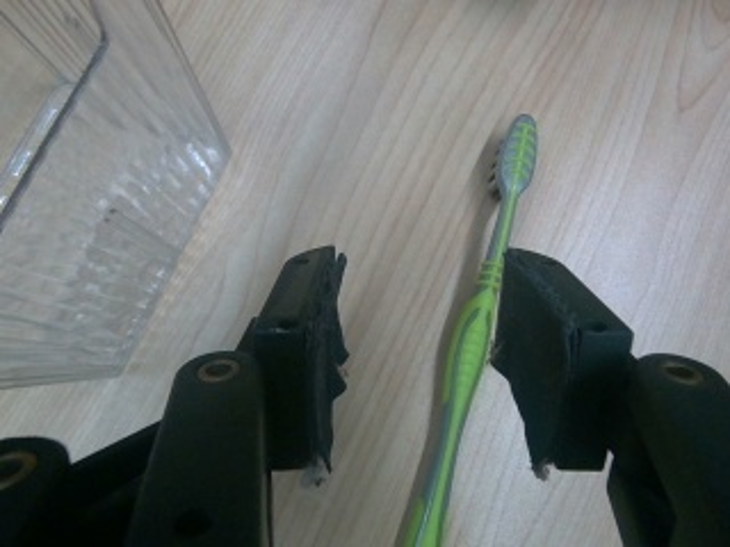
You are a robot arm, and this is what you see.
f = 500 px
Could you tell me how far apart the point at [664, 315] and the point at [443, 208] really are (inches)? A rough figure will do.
Roughly 4in.
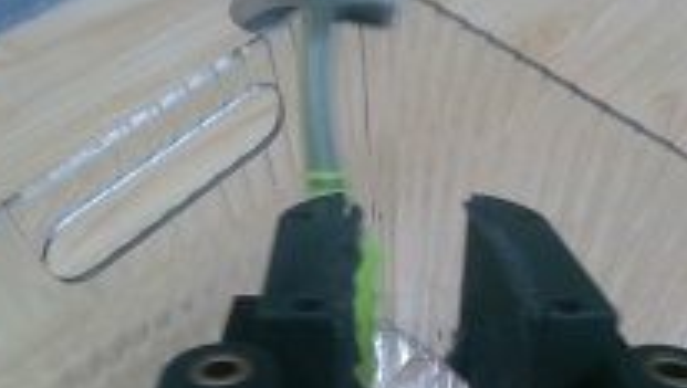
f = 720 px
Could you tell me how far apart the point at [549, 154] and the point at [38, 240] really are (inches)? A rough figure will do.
Roughly 4in.
